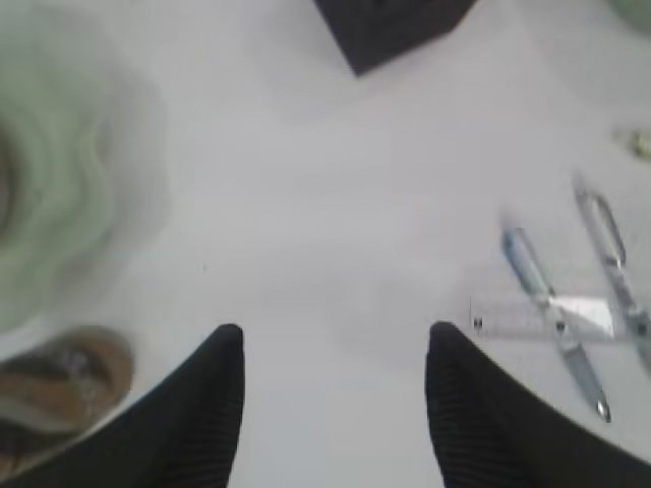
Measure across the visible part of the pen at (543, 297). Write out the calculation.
True span ≈ 13.5 cm
Edges: (505, 226), (609, 421)
Span in pixels = sqrt((609 - 505)^2 + (421 - 226)^2) = 221 px
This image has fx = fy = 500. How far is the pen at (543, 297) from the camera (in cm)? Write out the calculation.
Distance = focal length * true span / span in pixels = 500 * 13.5 / 221 = 30.5 cm
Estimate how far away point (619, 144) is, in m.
0.314
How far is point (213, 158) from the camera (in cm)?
31.1
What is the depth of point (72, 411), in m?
0.239
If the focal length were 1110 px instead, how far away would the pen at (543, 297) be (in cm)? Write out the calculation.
Distance = focal length * true span / span in pixels = 1110 * 13.5 / 221 = 67.8 cm
